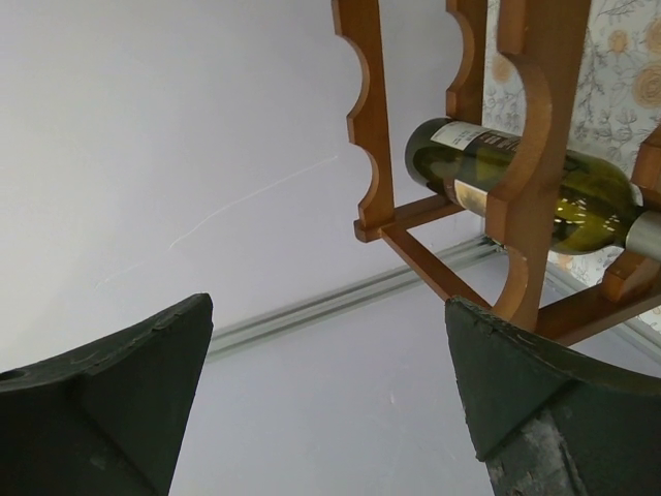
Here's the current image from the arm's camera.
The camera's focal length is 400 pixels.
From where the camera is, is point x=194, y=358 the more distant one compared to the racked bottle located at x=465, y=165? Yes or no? no
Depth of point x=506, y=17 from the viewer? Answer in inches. about 6.8 inches
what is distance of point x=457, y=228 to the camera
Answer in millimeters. about 697 millimeters
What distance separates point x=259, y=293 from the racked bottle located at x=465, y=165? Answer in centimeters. about 36.8 centimeters
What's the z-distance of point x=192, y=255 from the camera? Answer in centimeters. about 54.2 centimeters
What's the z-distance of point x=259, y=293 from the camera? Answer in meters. about 0.610 meters
